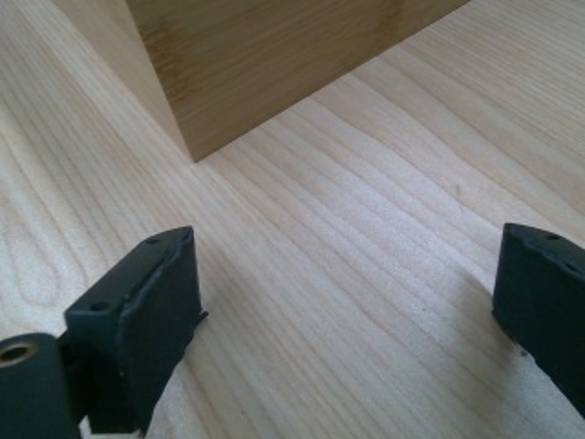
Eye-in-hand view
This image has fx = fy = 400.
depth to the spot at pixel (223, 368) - 4 inches
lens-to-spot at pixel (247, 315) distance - 4 inches
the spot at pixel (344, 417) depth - 3 inches
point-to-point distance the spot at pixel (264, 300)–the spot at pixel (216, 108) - 2 inches
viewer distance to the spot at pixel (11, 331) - 4 inches
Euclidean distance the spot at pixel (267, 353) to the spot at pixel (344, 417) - 1 inch
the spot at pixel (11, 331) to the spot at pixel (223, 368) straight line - 2 inches
